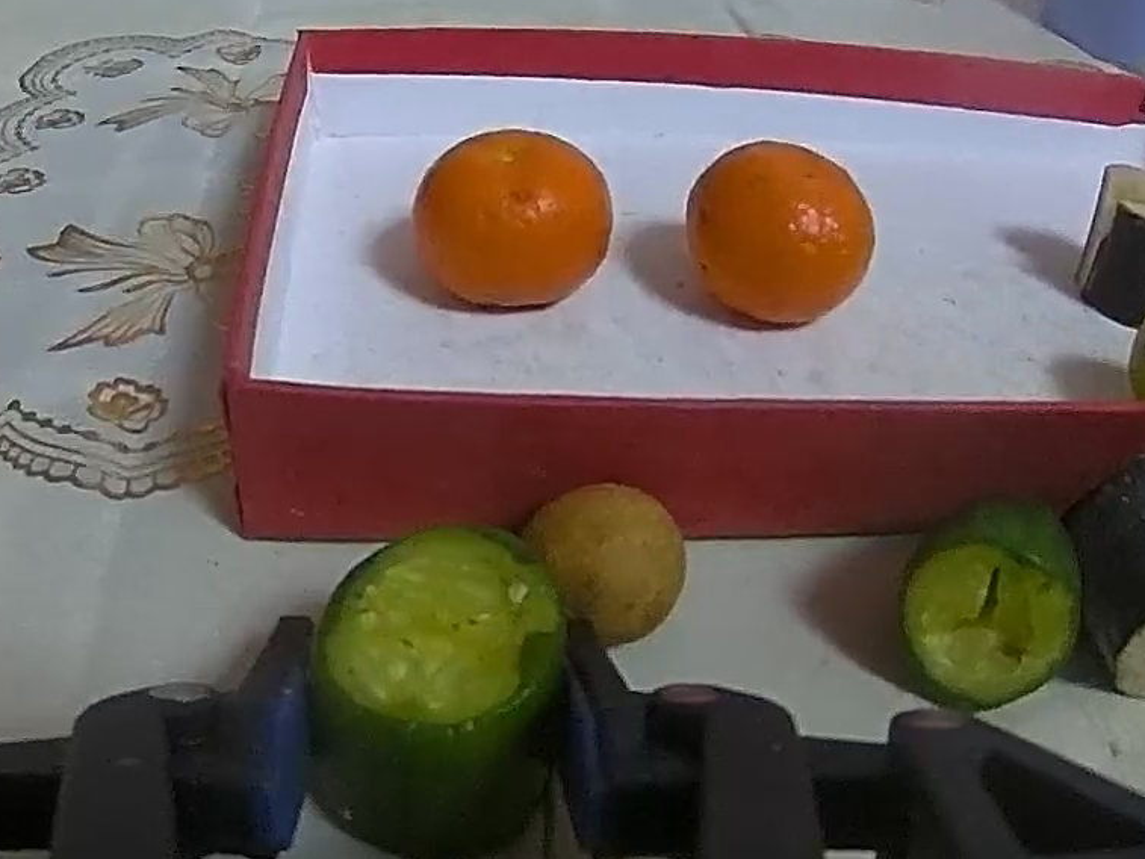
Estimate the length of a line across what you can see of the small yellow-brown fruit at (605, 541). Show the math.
True span ≈ 2.6 cm
Opposite edges: (575, 489), (656, 629)
Apparent span = √((656 - 575)² + (629 - 489)²) = 162 px
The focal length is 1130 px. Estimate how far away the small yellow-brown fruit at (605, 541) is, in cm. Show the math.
Distance from the camera = focal length × true span / apparent span = 1130 × 2.6 / 162 = 18.1 cm
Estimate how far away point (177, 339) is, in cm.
25.2
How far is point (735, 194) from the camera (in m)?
0.247
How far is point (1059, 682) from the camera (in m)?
0.171
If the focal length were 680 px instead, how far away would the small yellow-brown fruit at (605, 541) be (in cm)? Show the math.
Distance from the camera = focal length × true span / apparent span = 680 × 2.6 / 162 = 10.9 cm
